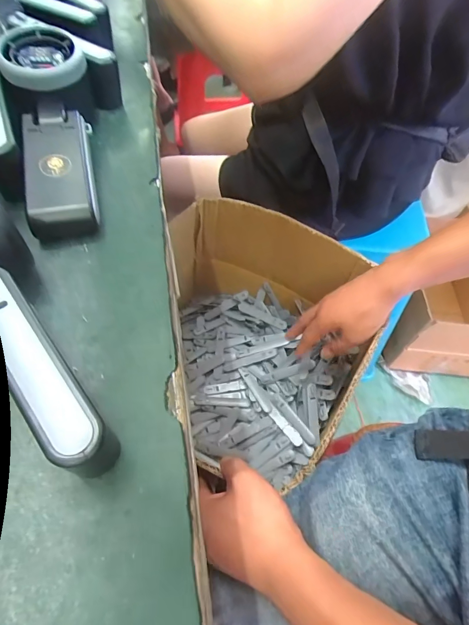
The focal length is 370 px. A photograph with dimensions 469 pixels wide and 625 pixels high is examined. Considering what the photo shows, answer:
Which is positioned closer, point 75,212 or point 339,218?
point 75,212

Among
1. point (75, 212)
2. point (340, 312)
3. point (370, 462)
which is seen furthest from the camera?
point (340, 312)

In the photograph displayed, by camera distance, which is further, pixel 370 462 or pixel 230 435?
pixel 230 435

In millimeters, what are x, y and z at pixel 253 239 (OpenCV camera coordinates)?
(30, -112, 570)

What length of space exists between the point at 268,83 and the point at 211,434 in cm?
50.6

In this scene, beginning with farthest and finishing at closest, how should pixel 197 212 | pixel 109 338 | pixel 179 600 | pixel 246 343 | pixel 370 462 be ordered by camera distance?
1. pixel 246 343
2. pixel 197 212
3. pixel 370 462
4. pixel 109 338
5. pixel 179 600

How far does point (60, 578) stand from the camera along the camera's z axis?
148 millimetres

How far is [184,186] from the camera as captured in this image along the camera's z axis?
64.7 centimetres

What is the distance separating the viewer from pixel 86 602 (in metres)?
0.144

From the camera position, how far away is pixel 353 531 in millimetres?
292

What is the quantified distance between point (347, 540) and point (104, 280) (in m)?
0.266

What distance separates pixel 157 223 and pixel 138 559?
191mm

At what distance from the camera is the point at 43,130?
0.249 m

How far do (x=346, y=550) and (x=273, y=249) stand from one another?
1.315 feet

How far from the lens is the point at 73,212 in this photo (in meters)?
0.228

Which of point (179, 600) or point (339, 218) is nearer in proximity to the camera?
point (179, 600)

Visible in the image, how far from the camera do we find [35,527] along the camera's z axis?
0.513ft

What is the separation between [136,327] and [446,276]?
34.4 centimetres

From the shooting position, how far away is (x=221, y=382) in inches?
24.90

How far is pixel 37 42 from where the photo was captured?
0.267m

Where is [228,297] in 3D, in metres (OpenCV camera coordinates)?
(-0.011, -0.028, 0.709)

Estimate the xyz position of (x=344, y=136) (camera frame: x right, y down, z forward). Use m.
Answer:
(0.151, -0.242, 0.511)

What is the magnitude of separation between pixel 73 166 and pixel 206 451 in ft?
1.590
